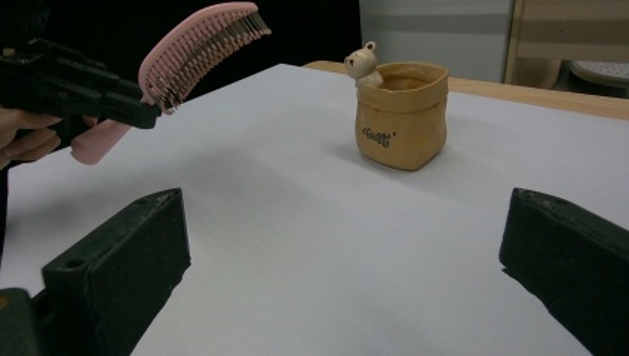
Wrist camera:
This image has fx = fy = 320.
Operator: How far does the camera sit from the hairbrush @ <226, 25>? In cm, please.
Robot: 24.5
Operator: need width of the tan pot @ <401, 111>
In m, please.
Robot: 0.075
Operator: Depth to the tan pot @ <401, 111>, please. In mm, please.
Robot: 259
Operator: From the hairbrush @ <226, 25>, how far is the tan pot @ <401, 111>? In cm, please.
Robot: 15.1
